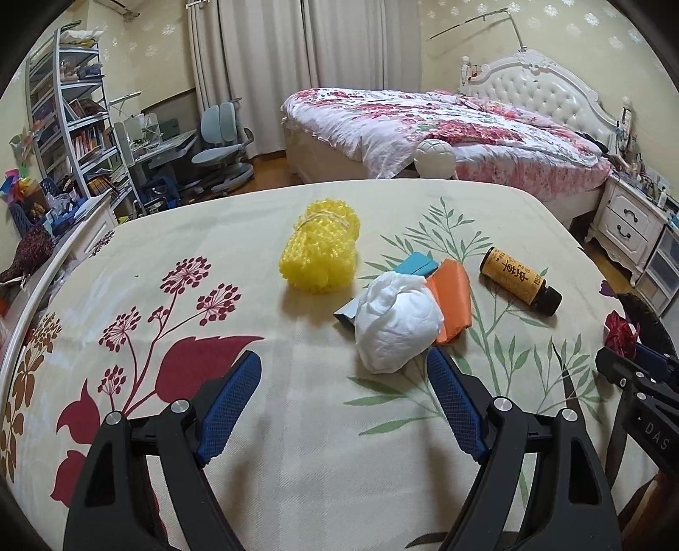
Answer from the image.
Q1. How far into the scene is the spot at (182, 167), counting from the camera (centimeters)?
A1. 210.0 cm

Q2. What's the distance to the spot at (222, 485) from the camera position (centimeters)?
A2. 9.5 cm

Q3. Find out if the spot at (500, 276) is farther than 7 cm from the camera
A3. yes

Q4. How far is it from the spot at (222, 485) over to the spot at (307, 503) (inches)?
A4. 1.8 in

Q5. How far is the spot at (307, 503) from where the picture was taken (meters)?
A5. 0.091 m

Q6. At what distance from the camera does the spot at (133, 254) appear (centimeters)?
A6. 26.6 cm

